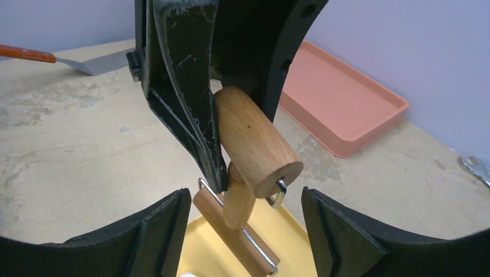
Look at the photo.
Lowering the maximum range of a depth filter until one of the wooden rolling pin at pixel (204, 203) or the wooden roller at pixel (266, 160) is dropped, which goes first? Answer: The wooden rolling pin.
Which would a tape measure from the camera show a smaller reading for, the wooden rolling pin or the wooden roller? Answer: The wooden roller.
